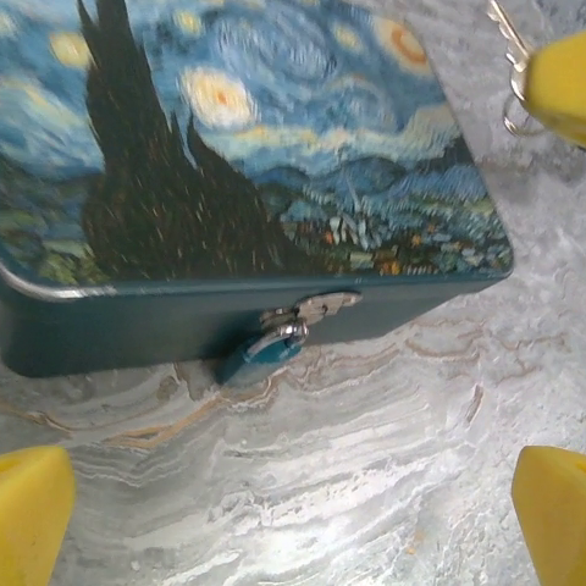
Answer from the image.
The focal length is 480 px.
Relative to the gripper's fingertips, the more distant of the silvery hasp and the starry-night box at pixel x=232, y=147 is the starry-night box.
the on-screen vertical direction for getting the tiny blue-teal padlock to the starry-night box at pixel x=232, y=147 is up
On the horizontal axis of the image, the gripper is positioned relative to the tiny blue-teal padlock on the right.
